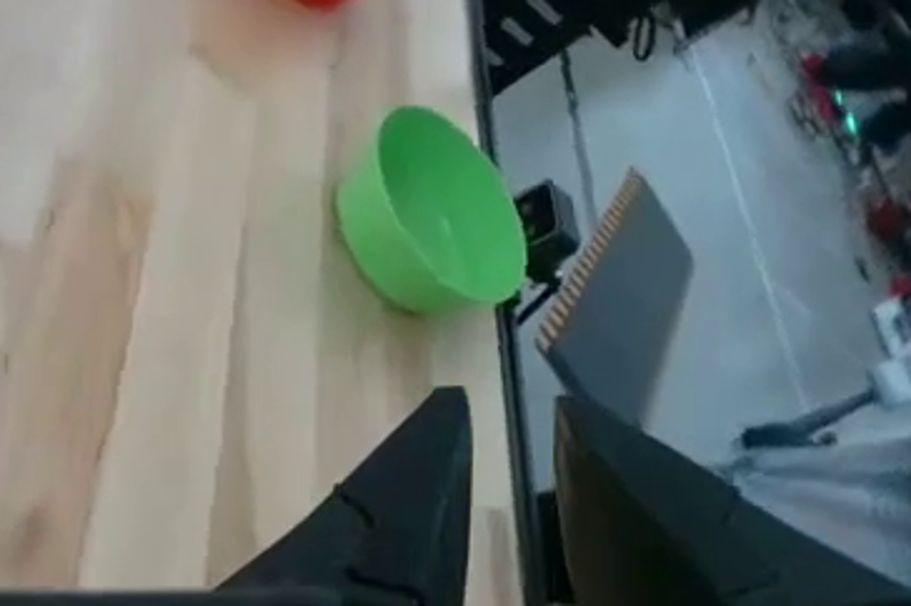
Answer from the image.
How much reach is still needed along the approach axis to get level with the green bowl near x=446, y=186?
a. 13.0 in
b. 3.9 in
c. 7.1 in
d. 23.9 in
a
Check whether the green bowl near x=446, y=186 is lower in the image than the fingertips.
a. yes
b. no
b
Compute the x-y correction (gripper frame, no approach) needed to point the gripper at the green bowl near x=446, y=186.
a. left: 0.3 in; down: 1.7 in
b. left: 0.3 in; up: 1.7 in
a
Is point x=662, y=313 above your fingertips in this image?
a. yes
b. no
a
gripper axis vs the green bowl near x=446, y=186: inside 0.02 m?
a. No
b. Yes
a
